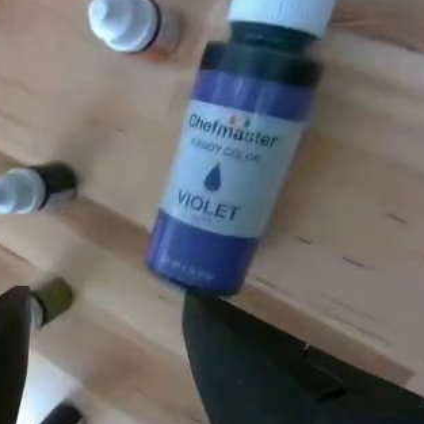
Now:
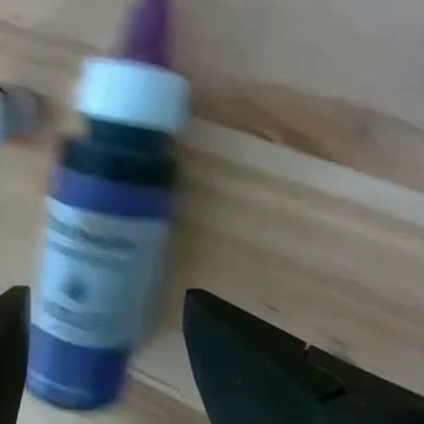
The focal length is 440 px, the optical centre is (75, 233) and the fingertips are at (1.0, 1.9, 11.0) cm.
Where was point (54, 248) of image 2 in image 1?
[195, 144]
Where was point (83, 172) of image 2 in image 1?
[231, 73]
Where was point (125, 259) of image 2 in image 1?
[263, 154]
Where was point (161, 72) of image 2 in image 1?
out of view
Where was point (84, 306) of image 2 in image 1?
[219, 197]
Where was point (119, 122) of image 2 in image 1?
[273, 24]
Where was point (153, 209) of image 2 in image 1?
[295, 107]
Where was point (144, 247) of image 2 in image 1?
[283, 143]
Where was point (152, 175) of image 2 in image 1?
[297, 76]
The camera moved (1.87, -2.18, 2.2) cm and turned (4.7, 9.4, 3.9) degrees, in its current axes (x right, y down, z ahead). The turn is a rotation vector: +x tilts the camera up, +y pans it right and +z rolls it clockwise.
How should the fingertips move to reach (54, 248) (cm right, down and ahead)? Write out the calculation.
Match in image 1: (195, 144)
Lens distortion: small
Corrected for the turn = (195, 144) rotated by (-4.7, -9.4, -3.9) degrees = (114, 178)
Shift in y = 178 − 248 = -70 px
Pixels from centre = 178 − 233 = -55 px
Depth = (focal length × move down − pixels from centre × move ahead) ÷ shift = (440 × (-2.18) − (-55) × 2.2) ÷ (-70) = (-959.2 − (-121)) ÷ (-70) = -838.2 ÷ (-70) = 12.0 cm
Right of the camera = (x − centre x) × depth ÷ focal length = (54 − 75) × 12.0 ÷ 440 = -0.6 cm
Down from the camera = (y − centre y) × depth ÷ focal length = (248 − 233) × 12.0 ÷ 440 = 0.4 cm
Offset = (right, down, depth) − fingertips = (-0.6, 0.4, 12.0) − (1.0, 1.9, 11.0) = (-1.6, -1.5, 1.0) cm
Would closing now pinch that exact spot? maybe
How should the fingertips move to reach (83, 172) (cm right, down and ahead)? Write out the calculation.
Match in image 1: (231, 73)
Lens distortion: small
Corrected for the turn = (231, 73) rotated by (-4.7, -9.4, -3.9) degrees = (142, 111)
Shift in y = 111 − 172 = -61 px
Pixels from centre = 111 − 233 = -122 px
Depth = (focal length × move down − pixels from centre × move ahead) ÷ shift = (440 × (-2.18) − (-122) × 2.2) ÷ (-61) = (-959.2 − (-268.4)) ÷ (-61) = -690.8 ÷ (-61) = 11.3 cm
Right of the camera = (x − centre x) × depth ÷ focal length = (83 − 75) × 11.3 ÷ 440 = 0.2 cm
Down from the camera = (y − centre y) × depth ÷ focal length = (172 − 233) × 11.3 ÷ 440 = -1.6 cm
Offset = (right, down, depth) − fingertips = (0.2, -1.6, 11.3) − (1.0, 1.9, 11.0) = (-0.8, -3.5, 0.3) cm
Would closing now pinch that exact spot? no
